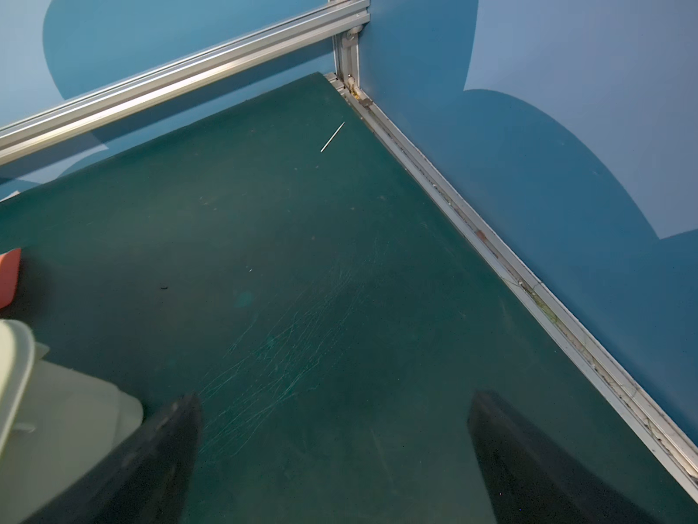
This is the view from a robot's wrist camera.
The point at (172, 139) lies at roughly 0.447 metres from the camera.
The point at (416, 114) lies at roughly 0.422 metres from the camera.
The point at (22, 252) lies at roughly 0.355 metres from the camera.
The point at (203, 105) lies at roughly 0.456 metres from the camera.
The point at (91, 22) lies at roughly 0.336 metres from the camera.
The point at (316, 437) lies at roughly 0.250 metres from the camera.
